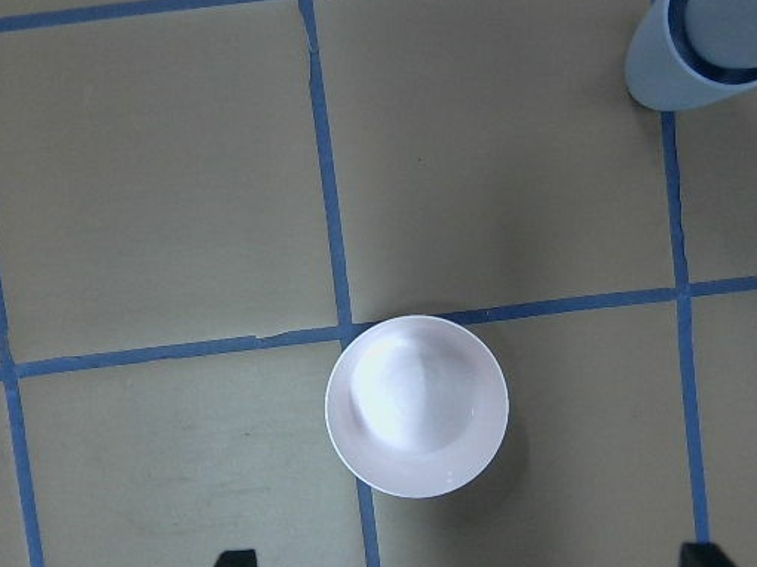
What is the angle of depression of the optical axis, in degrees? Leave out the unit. 88
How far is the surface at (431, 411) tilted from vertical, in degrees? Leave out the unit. 88
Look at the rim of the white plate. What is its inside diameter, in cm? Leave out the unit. 11.2
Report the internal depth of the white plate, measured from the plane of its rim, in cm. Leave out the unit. 4.2
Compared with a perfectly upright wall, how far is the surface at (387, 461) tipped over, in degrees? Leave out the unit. 22
